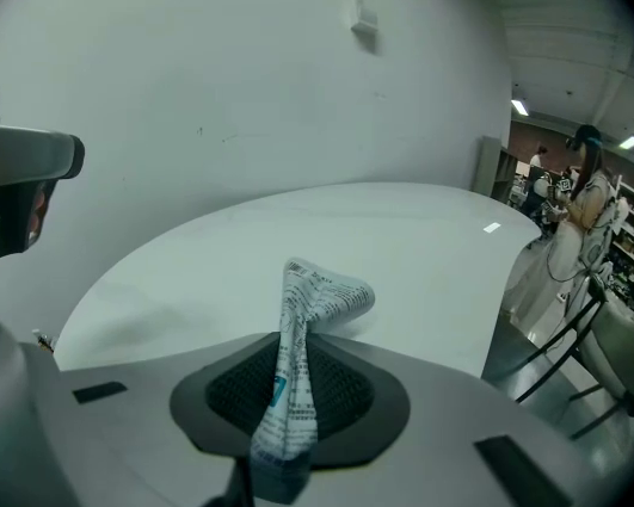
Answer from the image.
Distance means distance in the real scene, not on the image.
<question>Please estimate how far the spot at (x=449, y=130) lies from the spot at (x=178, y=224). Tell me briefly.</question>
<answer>approx 1.248m</answer>
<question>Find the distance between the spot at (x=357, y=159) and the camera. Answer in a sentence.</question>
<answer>The depth is 0.593m.</answer>
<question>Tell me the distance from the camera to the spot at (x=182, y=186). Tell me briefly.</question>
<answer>Roughly 0.396m.</answer>
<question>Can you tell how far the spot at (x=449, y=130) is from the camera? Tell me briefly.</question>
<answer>Approximately 0.714m.</answer>
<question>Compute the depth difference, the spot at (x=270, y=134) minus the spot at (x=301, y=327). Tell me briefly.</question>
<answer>Looks like 0.325m.</answer>
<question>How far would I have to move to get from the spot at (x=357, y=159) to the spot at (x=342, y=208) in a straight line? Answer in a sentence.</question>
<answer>My estimate is 0.295m.</answer>
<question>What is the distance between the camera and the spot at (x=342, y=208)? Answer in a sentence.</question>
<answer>The camera is 0.423m from the spot at (x=342, y=208).</answer>
